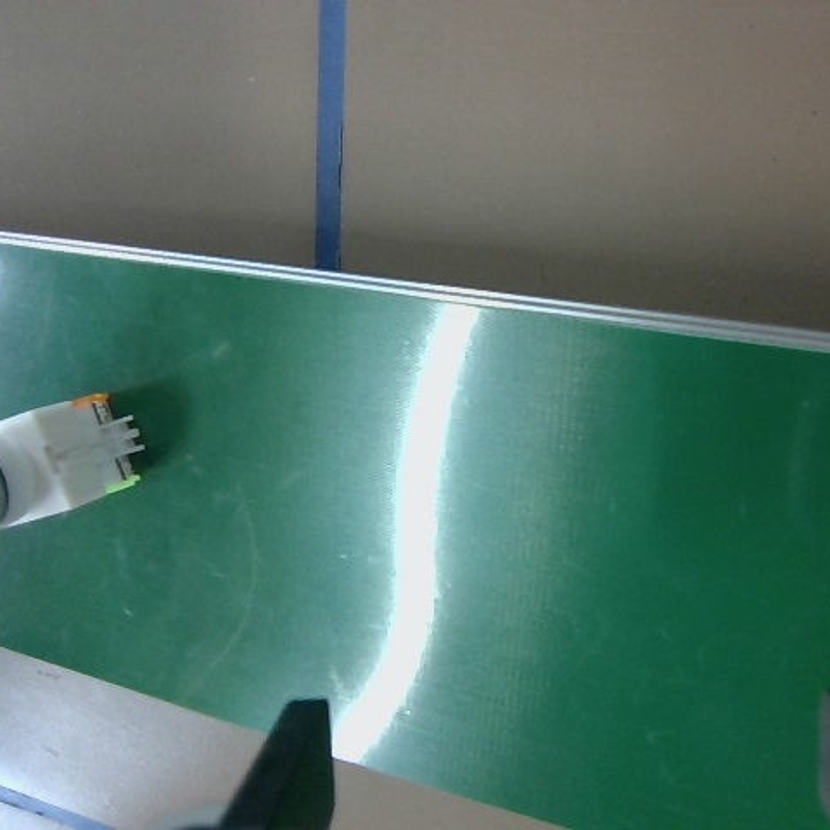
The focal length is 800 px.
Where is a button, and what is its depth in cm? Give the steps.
Location: (51, 467)
Edges: (24, 414), (55, 513)
Size in pixels = √((55 - 24)² + (513 - 414)²) = 104 px
Physical size ≈ 3.1 cm
Depth = focal length × physical size / size in pixels = 800 × 3.1 / 104 = 23.8 cm
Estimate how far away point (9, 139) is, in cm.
32.9
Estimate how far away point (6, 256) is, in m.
0.254
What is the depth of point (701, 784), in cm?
21.9
